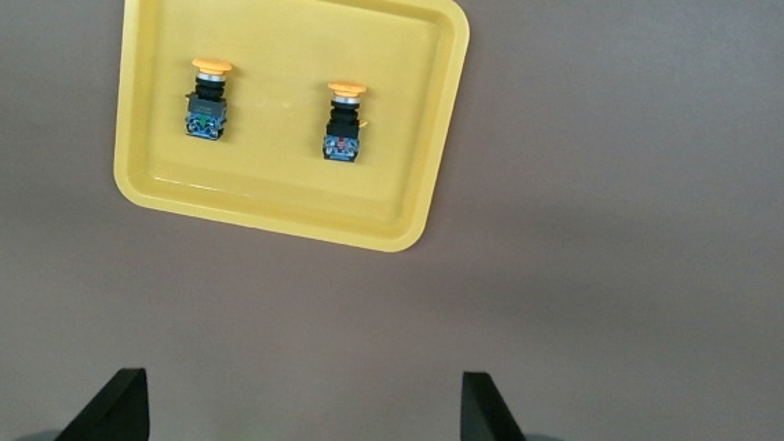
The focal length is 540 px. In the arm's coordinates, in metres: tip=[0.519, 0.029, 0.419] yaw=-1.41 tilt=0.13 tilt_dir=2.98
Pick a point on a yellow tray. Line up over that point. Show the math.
Yellow tray: pixel (295, 29)
Going straight down, the gripper lands at: (348, 157)
Gap right in the picture ~ -0.053 m
Gap up in the picture ~ 0.128 m
Picture right, in the arm's axes = (cos(yaw), sin(yaw)) = (cos(-1.41), sin(-1.41)) = (0.160, -0.987)
Picture up, in the arm's axes = (-sin(yaw), cos(yaw)) = (0.987, 0.160)
Move = gap right * picture right + gap up * picture up = -0.053 * (0.160, -0.987) + 0.128 * (0.987, 0.160) = (0.118, 0.073) m
Goal = tip + move = (0.519, 0.029) + (0.118, 0.073) = (0.637, 0.102) m
Length of the move = sqrt(0.118**2 + 0.073**2) = 0.139 m
Lined up before moving (within 0.02 m)? 0.139 >= 0.02, so no
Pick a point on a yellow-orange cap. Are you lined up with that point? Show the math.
Yellow-orange cap: pixel (210, 65)
Going straight down, the gripper lands at: (348, 157)
Gap right in the picture ~ -0.139 m
Gap up in the picture ~ 0.093 m
Picture right, in the arm's axes = (cos(yaw), sin(yaw)) = (cos(-1.41), sin(-1.41)) = (0.160, -0.987)
Picture up, in the arm's axes = (-sin(yaw), cos(yaw)) = (0.987, 0.160)
Move = gap right * picture right + gap up * picture up = -0.139 * (0.160, -0.987) + 0.093 * (0.987, 0.160) = (0.070, 0.152) m
Goal = tip + move = (0.519, 0.029) + (0.070, 0.152) = (0.589, 0.181) m
Length of the move = sqrt(0.070**2 + 0.152**2) = 0.167 m
Lined up (within 0.02 m)? 0.167 >= 0.02, so no
